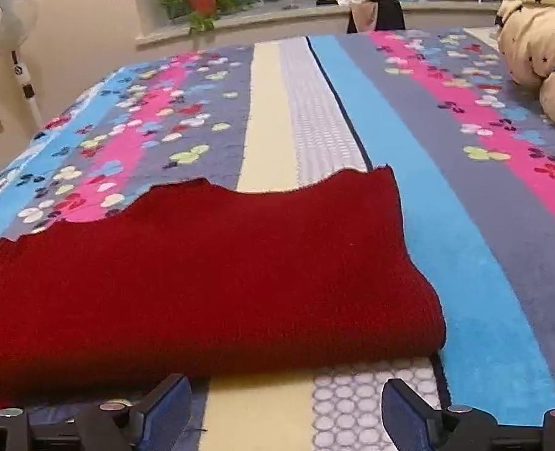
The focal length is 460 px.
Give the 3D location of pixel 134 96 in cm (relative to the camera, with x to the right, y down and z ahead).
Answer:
(-41.5, -38.4, 128.2)

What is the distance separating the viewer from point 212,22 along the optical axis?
2.056 meters

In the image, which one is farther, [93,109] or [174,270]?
[93,109]

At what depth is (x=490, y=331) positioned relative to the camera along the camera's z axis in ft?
1.285

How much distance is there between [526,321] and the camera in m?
0.393

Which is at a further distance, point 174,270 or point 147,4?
point 147,4

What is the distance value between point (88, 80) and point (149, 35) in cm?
37.6

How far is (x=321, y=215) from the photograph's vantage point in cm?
52.0

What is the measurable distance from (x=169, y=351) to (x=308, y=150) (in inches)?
19.16

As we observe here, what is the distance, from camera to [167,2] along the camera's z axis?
216.1cm

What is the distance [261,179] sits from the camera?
2.329ft

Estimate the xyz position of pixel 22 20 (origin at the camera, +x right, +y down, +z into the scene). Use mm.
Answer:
(-1127, -945, 1707)

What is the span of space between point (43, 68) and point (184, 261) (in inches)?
81.23

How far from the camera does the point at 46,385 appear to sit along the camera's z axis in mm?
378

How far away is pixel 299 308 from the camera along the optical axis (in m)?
0.404

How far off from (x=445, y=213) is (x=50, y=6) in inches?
84.48

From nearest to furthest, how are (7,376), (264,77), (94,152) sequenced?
(7,376) → (94,152) → (264,77)

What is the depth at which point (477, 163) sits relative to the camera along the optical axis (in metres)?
0.686

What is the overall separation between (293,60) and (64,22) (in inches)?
52.04

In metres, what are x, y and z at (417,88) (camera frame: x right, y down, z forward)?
(0.329, -0.333, 1.044)

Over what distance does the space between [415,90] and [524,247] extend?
2.119ft

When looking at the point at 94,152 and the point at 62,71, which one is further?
the point at 62,71

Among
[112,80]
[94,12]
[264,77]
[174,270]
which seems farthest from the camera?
[94,12]
